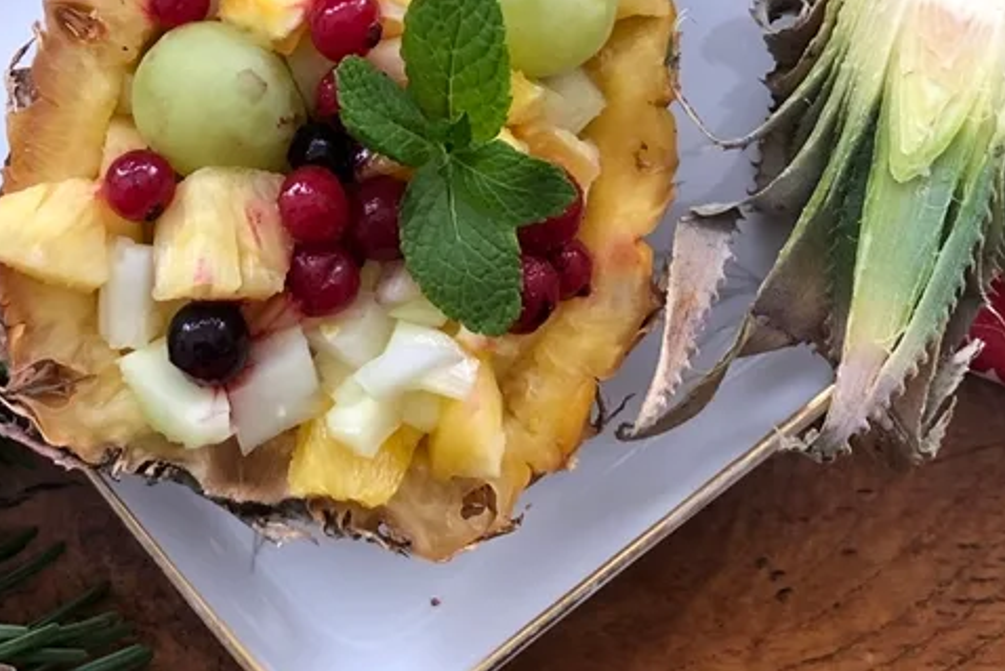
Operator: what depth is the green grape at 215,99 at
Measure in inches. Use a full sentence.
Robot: The green grape at 215,99 is at a depth of 15.5 inches.
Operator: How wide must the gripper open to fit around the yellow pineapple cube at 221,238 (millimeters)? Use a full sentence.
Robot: The breadth of the yellow pineapple cube at 221,238 is about 24 millimeters.
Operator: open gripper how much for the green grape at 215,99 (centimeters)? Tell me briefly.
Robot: The green grape at 215,99 has a width of 2.6 centimeters.
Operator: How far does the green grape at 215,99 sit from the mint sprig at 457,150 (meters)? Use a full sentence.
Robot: The mint sprig at 457,150 and the green grape at 215,99 sit about 0.042 meters from each other.
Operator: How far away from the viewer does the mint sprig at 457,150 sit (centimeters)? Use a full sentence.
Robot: The distance between the lens and the mint sprig at 457,150 is 38.4 centimeters.
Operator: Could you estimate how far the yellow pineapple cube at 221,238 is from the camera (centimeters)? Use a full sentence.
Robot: The yellow pineapple cube at 221,238 has a depth from the camera of 39.2 centimeters.
